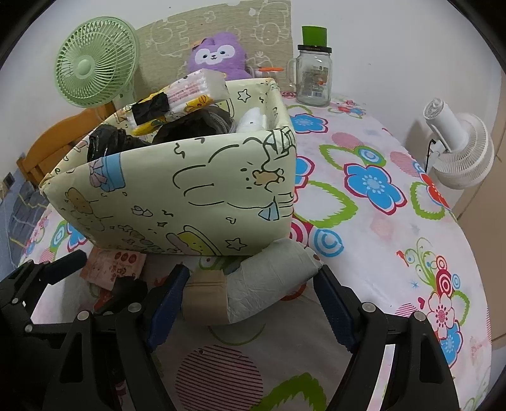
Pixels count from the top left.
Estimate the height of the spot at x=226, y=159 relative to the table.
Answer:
8.9 cm
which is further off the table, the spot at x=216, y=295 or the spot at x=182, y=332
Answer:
The spot at x=216, y=295
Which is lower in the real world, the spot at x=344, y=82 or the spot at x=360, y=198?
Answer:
The spot at x=360, y=198
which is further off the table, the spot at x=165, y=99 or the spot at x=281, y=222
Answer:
The spot at x=165, y=99
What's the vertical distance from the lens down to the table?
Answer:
13.2 cm
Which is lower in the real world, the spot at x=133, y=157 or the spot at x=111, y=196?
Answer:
The spot at x=111, y=196
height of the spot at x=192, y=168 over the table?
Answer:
8.7 cm
